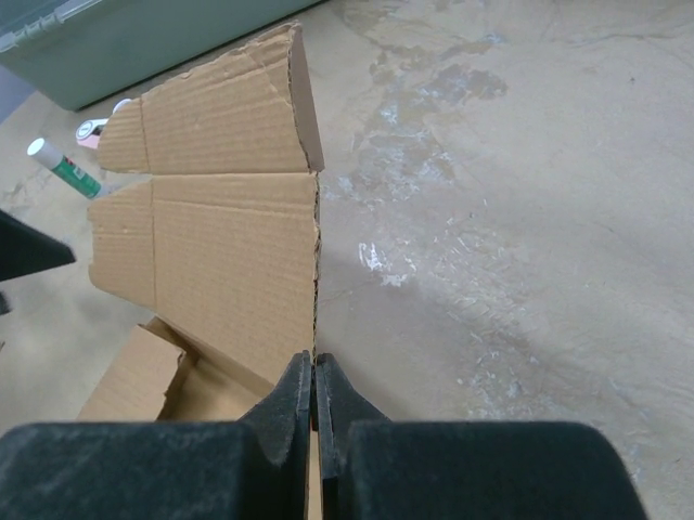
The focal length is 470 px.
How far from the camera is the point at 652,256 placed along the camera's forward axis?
26.7 cm

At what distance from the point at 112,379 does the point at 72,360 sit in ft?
0.40

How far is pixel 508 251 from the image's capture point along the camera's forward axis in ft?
0.97

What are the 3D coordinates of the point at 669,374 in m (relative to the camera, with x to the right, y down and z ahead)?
(0.158, 0.056, 0.237)

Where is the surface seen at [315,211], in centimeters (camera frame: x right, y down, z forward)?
(-1.2, -1.7, 16.8)

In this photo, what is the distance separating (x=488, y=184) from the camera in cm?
32.3

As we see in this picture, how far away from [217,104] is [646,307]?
23.9 centimetres

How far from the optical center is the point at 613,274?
10.58 inches

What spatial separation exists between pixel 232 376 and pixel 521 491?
279 millimetres

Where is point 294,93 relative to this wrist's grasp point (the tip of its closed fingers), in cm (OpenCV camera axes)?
(-0.8, -8.6, 1.6)

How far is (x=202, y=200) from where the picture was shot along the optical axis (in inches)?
8.81

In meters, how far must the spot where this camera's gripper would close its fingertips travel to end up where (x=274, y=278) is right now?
0.05

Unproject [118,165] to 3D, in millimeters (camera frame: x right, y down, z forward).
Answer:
(-143, -59, 286)

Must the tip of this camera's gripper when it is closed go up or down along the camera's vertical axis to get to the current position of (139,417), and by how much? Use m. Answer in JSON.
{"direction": "down", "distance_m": 0.066}

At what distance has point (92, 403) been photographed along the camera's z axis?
0.28m

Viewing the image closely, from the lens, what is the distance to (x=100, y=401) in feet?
0.93

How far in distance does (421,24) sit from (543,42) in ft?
0.37

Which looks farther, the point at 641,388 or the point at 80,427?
the point at 641,388

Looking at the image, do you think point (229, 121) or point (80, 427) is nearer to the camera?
point (80, 427)

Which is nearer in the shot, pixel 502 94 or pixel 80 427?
pixel 80 427

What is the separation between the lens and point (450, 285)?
29.8 cm

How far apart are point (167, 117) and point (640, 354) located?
26.9cm

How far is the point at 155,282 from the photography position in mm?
271

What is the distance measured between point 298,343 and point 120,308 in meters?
0.27

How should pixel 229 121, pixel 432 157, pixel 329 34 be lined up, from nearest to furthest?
pixel 229 121 → pixel 432 157 → pixel 329 34

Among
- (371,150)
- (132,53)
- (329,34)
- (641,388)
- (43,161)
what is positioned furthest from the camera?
(132,53)

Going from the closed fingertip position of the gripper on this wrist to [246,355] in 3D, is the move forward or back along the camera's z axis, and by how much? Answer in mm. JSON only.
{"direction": "forward", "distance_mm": 61}
